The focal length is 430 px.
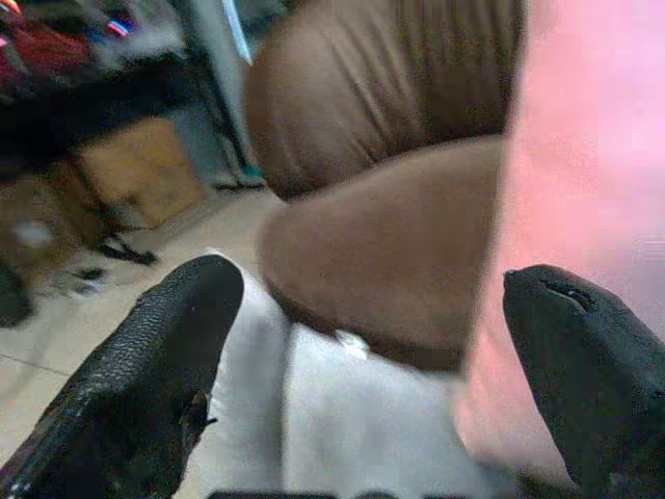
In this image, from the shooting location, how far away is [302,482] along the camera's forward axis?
0.41m

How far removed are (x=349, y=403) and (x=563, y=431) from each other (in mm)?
330

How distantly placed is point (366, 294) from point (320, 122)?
37.6 centimetres

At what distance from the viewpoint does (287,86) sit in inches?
26.96

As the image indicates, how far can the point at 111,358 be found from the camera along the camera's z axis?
62 mm

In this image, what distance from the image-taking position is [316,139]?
2.328ft

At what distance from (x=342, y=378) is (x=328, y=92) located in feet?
1.65

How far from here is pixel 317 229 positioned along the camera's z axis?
576mm

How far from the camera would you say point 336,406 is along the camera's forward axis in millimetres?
396

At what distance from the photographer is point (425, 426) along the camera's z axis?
0.35 meters

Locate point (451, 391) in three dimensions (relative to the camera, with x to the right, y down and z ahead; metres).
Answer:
(0.098, 0.122, 0.364)

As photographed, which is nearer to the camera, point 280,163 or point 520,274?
point 520,274

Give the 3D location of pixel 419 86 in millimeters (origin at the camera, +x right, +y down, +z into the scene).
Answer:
(151, -300, 776)

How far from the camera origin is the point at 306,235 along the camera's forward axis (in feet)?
1.90

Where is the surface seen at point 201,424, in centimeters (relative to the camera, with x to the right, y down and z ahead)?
(-2.5, 3.2, 7.7)

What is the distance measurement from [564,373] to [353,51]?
2.513ft

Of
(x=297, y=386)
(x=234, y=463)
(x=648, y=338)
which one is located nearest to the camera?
(x=648, y=338)

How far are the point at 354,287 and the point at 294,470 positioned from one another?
0.636ft

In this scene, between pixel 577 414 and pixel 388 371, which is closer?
pixel 577 414

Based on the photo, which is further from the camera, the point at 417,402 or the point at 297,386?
the point at 297,386

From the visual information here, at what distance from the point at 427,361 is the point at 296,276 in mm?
199

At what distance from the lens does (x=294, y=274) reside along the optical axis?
1.756 feet

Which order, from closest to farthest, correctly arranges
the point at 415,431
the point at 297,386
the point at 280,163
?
the point at 415,431 < the point at 297,386 < the point at 280,163
